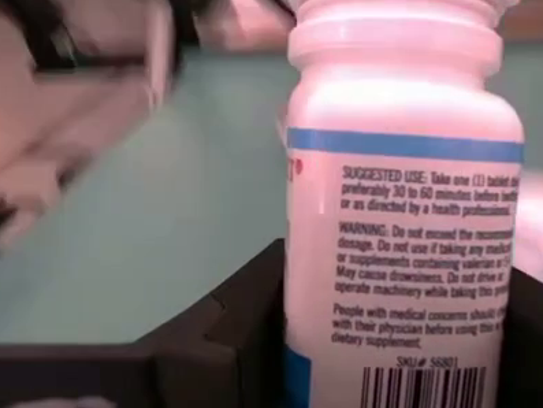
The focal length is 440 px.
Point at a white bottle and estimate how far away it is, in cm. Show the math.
Location: (405, 138)
Endpoints: (289, 183), (516, 186)
Span in pixels = sqrt((516 - 289)**2 + (186 - 183)**2) = 227 px
Physical span ~ 3.5 cm
Depth = focal length * physical span / span in pixels = 440 * 3.5 / 227 = 6.8 cm
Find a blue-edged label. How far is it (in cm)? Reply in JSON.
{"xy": [298, 366], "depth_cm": 7.0}
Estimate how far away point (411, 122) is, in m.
0.063
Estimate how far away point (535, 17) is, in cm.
64.0
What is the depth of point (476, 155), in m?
0.064
